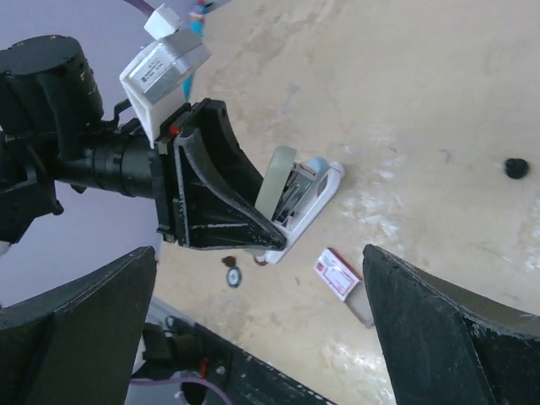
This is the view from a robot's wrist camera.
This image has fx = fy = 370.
Would you say pixel x=48, y=353 is behind pixel x=515, y=249, depth-wise, from the camera's view? No
Report the depth value at pixel x=232, y=141. Reply in plain English. The depth is 30.5 cm.
For this image, is the camera closer to pixel x=445, y=158 or not, when compared with pixel x=531, y=182? No
Who's closer to the camera, pixel x=86, y=193 or pixel x=496, y=126? Reply in plain English. Pixel x=496, y=126.
Taking depth into account, what's the distance between pixel x=232, y=141 and pixel x=496, y=126? Reply in plain English. Roughly 29.5 cm.
